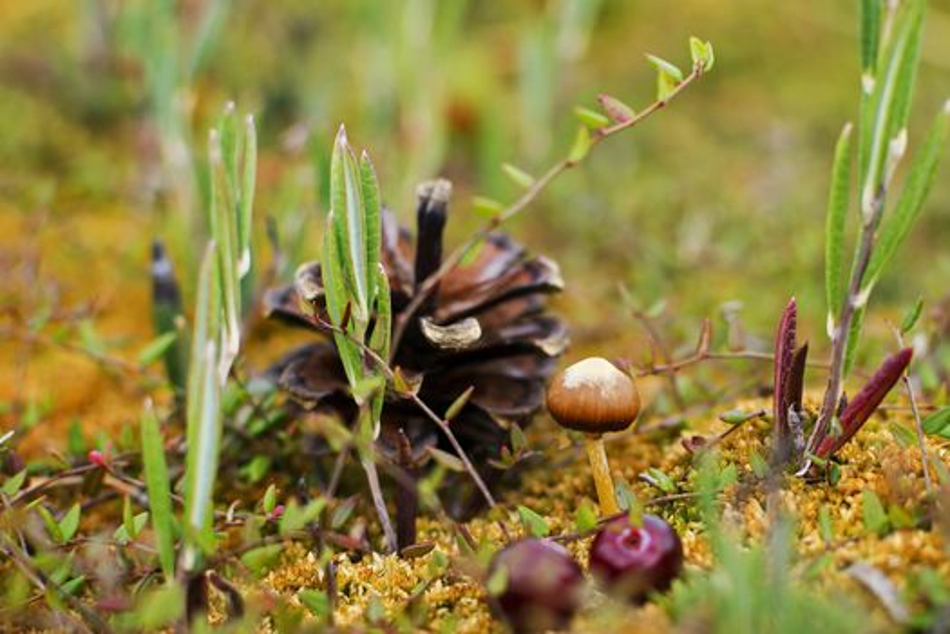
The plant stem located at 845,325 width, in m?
0.002 metres
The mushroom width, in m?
0.011 metres
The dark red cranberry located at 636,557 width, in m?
0.011 metres
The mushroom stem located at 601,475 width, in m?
0.002 metres
